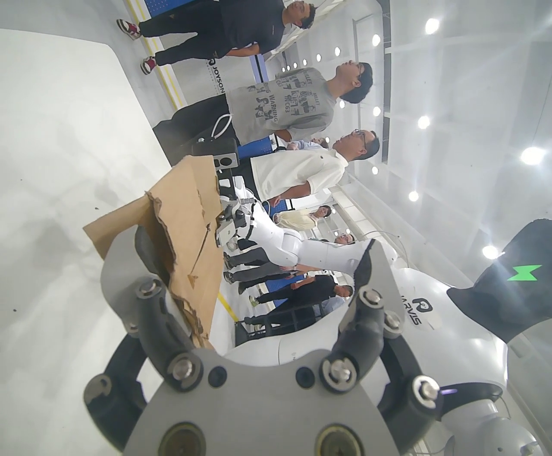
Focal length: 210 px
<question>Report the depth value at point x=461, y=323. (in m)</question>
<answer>approximately 0.362 m</answer>
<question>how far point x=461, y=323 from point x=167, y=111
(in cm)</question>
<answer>approximately 276.6 cm</answer>
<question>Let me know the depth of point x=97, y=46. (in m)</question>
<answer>approximately 0.407 m</answer>
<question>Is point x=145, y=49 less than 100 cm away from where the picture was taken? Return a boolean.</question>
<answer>false</answer>
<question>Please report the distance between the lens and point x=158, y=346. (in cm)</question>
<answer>approximately 6.5 cm</answer>
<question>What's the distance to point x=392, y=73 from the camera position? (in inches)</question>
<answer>approximately 123.1 in</answer>
